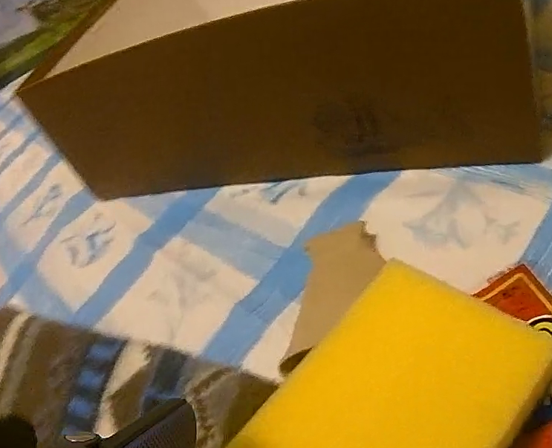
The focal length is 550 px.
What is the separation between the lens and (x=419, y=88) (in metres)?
0.27

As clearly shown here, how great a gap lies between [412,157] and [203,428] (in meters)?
0.19

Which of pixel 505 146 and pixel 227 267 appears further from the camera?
pixel 227 267

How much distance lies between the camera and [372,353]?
17.6 cm

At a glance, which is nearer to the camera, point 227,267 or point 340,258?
point 340,258

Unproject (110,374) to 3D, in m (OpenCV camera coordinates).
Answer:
(-0.067, 0.057, 0.208)

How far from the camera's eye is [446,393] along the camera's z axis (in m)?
0.16

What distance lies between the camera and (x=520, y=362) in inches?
6.23

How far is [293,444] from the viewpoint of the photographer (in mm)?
163

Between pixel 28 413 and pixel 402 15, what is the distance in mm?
235

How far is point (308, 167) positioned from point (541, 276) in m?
0.16

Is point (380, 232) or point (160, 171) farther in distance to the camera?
point (160, 171)

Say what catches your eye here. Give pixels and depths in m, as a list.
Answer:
- yellow sponge [384,425]: 0.158 m

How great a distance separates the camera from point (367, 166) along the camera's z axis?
0.32 m

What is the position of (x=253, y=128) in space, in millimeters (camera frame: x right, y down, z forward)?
(-14, -57, 329)

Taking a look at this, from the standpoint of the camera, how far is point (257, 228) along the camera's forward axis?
0.34 meters

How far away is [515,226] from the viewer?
10.18 inches

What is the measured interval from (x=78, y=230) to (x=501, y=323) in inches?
13.91
